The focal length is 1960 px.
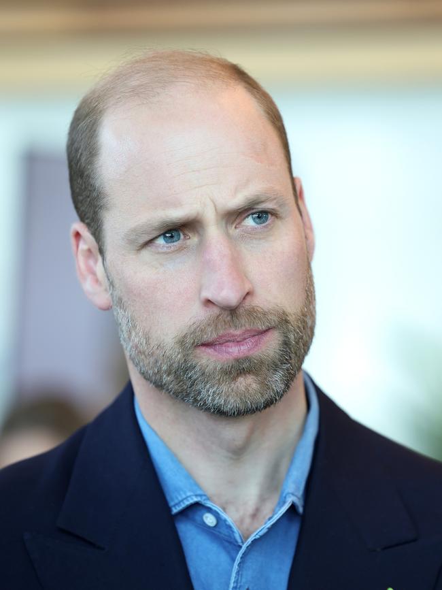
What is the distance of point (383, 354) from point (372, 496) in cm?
512

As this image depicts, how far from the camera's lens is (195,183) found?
14.2 ft

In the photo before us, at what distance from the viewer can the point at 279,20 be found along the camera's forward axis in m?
9.61

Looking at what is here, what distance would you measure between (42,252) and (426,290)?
2068 mm

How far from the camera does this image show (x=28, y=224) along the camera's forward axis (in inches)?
410

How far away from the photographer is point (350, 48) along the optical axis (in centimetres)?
980

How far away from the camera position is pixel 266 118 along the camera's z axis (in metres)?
4.65

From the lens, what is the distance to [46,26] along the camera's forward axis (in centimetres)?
994

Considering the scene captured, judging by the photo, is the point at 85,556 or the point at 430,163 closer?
the point at 85,556

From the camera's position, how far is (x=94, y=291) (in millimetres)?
4906

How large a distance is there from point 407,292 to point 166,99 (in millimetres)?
5516

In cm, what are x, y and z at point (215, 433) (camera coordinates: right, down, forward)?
(-1, 32, 453)

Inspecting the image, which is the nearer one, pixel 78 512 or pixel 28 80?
pixel 78 512

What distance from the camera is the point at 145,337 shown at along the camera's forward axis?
14.7 feet

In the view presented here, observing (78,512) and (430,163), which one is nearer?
(78,512)

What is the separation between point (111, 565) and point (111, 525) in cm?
15

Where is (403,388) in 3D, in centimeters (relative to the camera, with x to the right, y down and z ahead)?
(90, 46, 971)

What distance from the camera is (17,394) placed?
10328 millimetres

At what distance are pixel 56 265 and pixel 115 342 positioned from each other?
516 mm

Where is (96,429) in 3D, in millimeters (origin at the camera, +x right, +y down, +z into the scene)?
(-311, 335, 4906)

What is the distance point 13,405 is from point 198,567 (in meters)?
5.91
